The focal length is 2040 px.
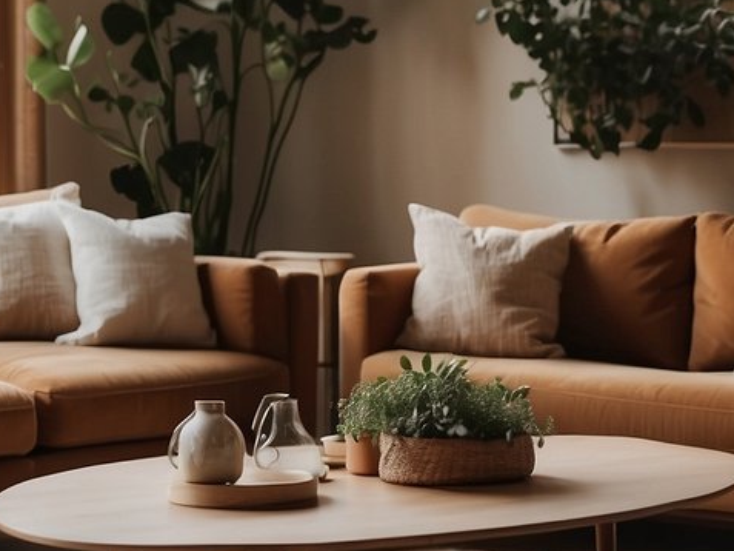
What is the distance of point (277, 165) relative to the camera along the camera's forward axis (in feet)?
22.7

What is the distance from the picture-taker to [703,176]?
5.91 m

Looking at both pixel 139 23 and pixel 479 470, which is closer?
pixel 479 470

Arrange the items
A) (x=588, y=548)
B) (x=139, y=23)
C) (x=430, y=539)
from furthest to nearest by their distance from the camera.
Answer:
(x=139, y=23)
(x=588, y=548)
(x=430, y=539)

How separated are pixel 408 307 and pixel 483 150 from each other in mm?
925

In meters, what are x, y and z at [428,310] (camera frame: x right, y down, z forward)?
(0.16, 0.09, 5.50)

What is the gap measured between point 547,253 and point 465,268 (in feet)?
0.73

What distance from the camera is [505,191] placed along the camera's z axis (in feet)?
20.7

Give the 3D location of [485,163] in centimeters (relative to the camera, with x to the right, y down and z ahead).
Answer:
(37, -35, 635)

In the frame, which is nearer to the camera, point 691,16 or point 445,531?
point 445,531

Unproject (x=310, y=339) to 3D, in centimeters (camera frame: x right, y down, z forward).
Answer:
(-16, 17, 557)

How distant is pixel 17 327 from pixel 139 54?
1.47m

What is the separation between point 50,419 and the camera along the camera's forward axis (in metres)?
4.74

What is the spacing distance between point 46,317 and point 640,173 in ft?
5.94

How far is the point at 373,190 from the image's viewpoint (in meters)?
6.67

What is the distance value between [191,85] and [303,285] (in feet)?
5.41

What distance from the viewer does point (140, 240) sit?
5.43m

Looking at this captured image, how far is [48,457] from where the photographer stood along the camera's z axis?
476 centimetres

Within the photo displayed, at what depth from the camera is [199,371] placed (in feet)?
16.8

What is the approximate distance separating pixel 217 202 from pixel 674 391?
221cm

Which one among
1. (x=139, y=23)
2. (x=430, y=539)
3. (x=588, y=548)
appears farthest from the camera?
(x=139, y=23)

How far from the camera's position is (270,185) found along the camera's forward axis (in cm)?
692

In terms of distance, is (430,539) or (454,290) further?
(454,290)
